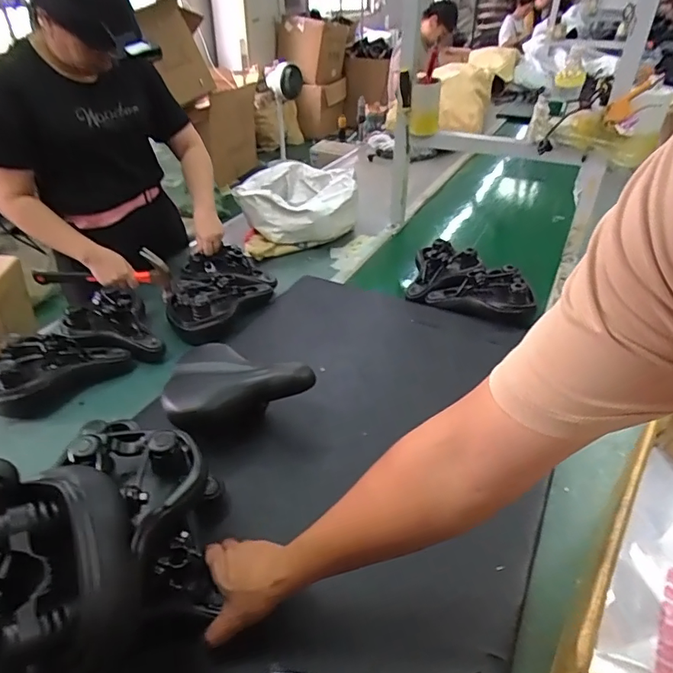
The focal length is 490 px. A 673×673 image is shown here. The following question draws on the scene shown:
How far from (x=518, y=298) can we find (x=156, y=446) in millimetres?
837

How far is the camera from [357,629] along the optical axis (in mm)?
611

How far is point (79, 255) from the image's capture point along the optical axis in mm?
1162

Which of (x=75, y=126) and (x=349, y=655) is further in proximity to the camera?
(x=75, y=126)

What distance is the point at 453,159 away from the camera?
2087mm

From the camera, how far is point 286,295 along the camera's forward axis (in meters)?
1.214

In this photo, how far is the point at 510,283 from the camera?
3.681ft

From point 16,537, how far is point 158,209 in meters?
1.102

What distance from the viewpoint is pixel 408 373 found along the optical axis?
3.186 feet

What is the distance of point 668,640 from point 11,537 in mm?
661

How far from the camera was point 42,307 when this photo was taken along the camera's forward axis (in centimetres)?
248.4

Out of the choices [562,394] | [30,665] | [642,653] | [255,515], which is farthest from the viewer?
[255,515]

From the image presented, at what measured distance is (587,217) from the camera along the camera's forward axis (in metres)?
1.308

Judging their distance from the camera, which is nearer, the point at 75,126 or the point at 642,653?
the point at 642,653

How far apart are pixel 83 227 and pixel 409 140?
91.6cm

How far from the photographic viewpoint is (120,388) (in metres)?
1.002

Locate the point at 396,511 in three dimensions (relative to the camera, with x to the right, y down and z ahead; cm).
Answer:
(5.5, 16.1, 44.8)

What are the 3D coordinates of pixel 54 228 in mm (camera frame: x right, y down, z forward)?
(-669, -256, 1160)

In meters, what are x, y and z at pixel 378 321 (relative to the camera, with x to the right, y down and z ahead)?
(0.097, -0.034, 1.119)

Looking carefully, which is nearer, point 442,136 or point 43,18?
point 43,18

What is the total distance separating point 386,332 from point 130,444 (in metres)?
0.614

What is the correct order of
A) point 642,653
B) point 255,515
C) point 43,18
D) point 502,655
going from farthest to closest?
point 43,18, point 255,515, point 502,655, point 642,653

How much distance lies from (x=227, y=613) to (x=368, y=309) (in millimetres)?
749
